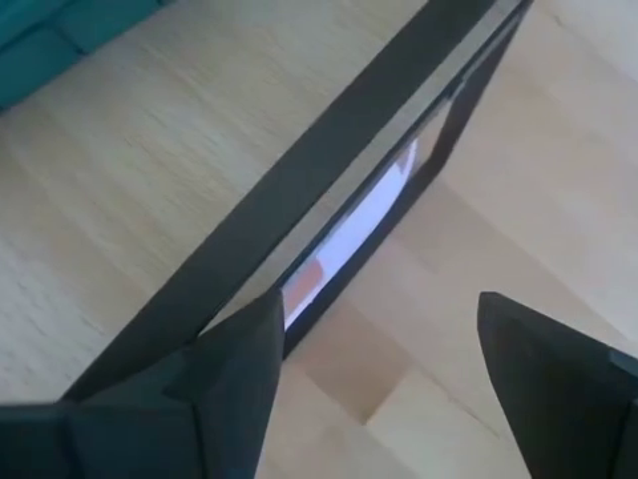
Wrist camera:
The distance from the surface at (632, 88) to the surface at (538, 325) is 27.5cm.
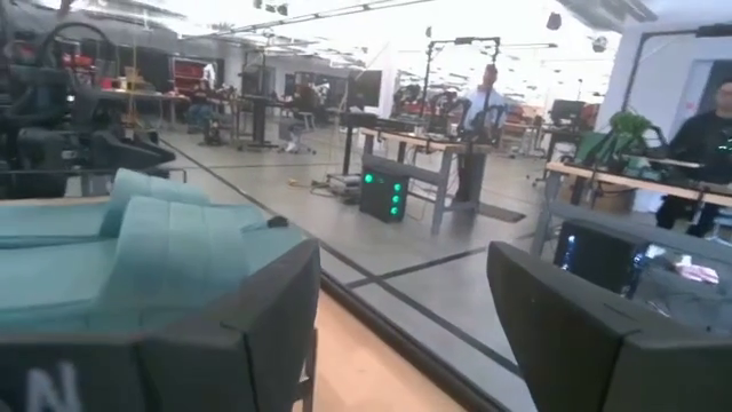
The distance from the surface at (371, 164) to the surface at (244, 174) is 166.3cm.
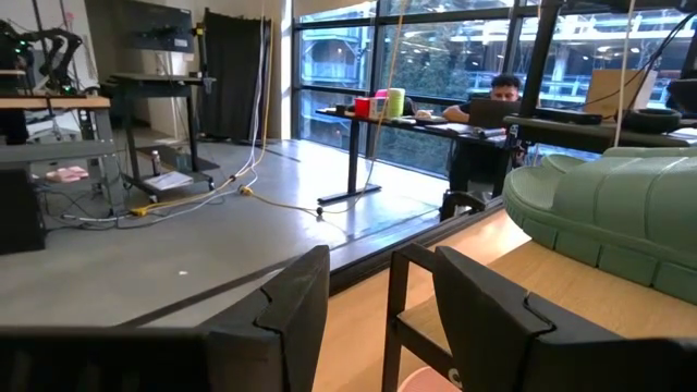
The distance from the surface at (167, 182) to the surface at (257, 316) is 339.1cm.
